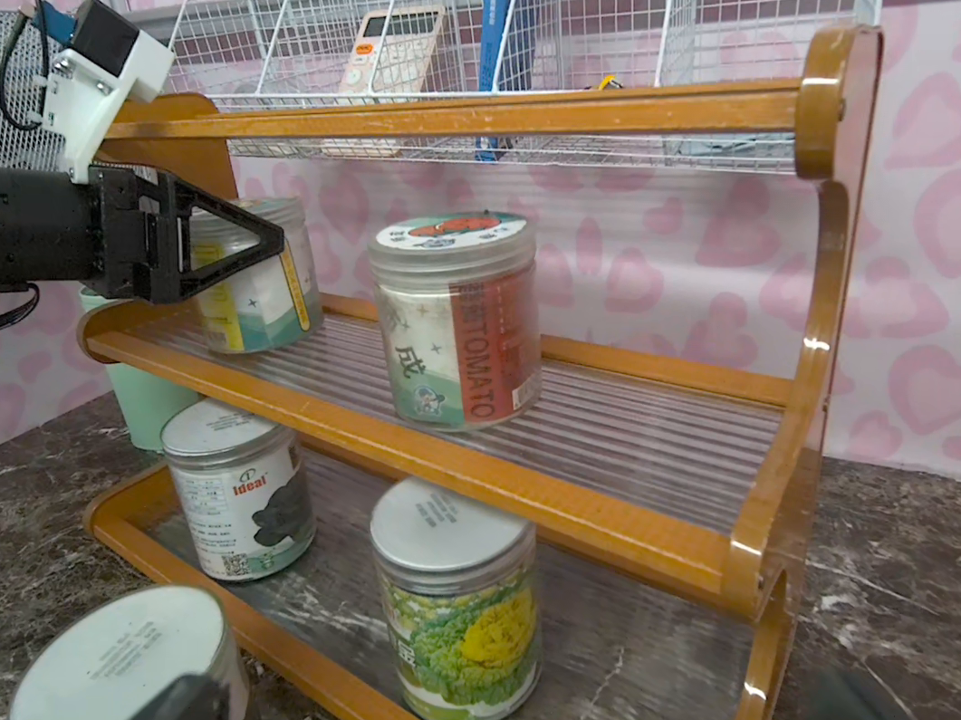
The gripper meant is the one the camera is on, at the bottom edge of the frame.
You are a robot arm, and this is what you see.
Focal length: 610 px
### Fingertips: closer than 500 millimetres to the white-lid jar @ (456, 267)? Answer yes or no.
Yes.

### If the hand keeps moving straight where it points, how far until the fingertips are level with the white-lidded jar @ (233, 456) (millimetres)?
263

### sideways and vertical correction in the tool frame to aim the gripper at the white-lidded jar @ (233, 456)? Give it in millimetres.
180 to the left / 138 down

